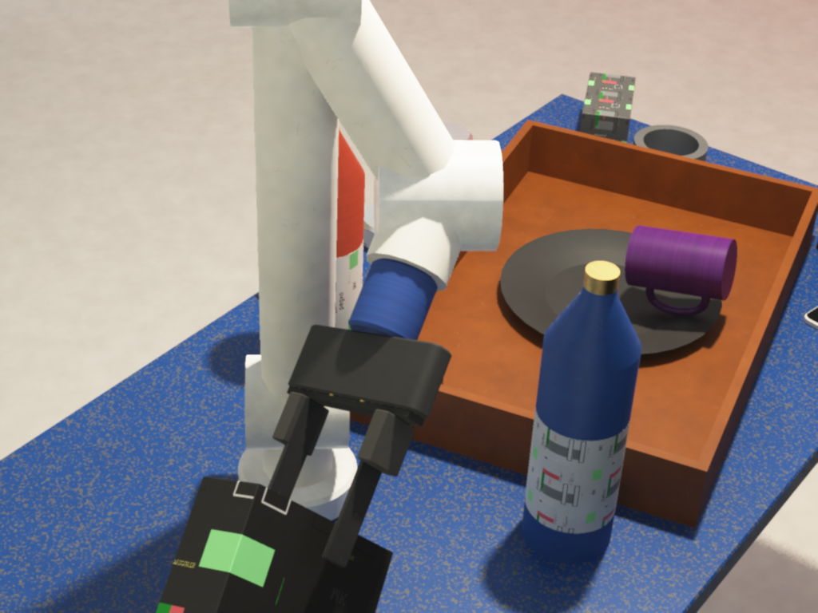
(1) The box located at <608, 106> or the bottle located at <581, 422>: which one is nearer the camera?
Solution: The closer one is the bottle.
(2) Point <585, 516> or the mug located at <681, 266>: which one is nearer the camera?
Solution: The closer one is point <585, 516>.
(3) Point <780, 203> or point <708, 488>: which one is nearer the camera?
Solution: The closer one is point <708, 488>.
(4) Point <751, 294> or point <808, 174>: which one is nearer the camera?
Solution: The closer one is point <751, 294>.
(5) Point <256, 56> or point <261, 349>: which one is nearer the camera?
Solution: The closer one is point <256, 56>.
